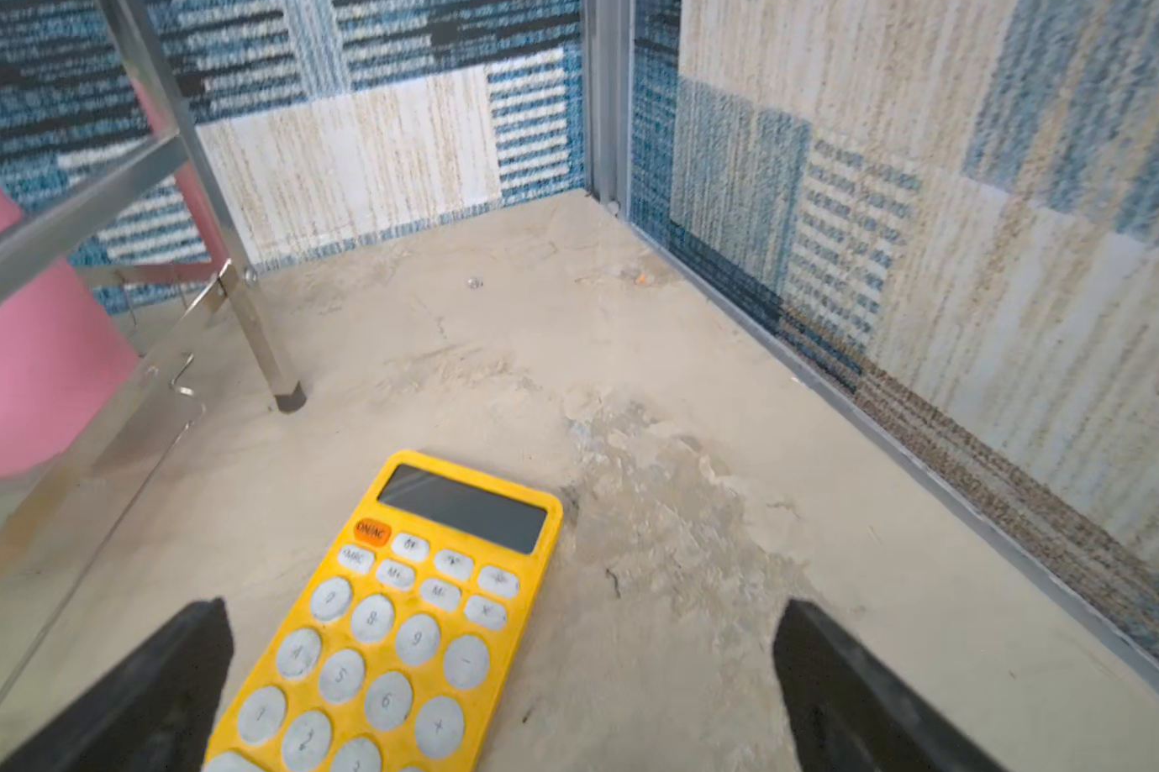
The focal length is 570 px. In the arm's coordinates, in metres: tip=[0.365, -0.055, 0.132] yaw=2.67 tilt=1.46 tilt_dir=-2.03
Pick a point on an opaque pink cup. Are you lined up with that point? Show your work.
Opaque pink cup: at (2, 396)
Spot straight below the gripper: below the picture
Offset right in the picture ≈ -0.197 m
Offset up in the picture ≈ 0.121 m
Picture right, in the arm's axes = (cos(yaw), sin(yaw)) = (cos(2.67), sin(2.67)) = (-0.891, 0.454)
Picture up, in the arm's axes = (-sin(yaw), cos(yaw)) = (-0.454, -0.891)
Move = offset right * picture right + offset up * picture up = -0.197 * (-0.891, 0.454) + 0.121 * (-0.454, -0.891) = (0.121, -0.197) m
New position = tip + move = (0.365, -0.055) + (0.121, -0.197) = (0.486, -0.252) m
Distance to move = sqrt(0.121^2 + (-0.197)^2) = 0.231 m
Lined up (within 0.02 m)? 0.231 >= 0.02, so no
